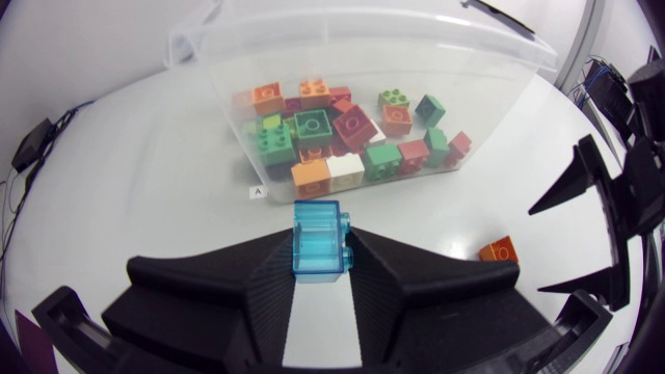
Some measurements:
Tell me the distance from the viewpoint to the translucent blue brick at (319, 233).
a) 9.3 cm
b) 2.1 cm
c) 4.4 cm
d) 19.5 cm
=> a
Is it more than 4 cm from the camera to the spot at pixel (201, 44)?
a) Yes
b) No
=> a
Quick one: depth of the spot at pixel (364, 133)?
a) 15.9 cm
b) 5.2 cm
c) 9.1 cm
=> a
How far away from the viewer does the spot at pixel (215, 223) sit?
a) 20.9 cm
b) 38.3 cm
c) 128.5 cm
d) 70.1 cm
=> a
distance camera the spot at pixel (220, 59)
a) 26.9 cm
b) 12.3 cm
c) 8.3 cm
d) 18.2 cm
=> c
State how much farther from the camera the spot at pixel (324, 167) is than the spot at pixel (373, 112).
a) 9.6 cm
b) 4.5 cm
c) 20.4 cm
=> b
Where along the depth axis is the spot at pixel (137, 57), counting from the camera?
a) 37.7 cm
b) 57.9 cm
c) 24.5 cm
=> a
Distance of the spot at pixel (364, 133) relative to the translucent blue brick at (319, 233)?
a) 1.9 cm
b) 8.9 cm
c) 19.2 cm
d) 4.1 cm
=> b
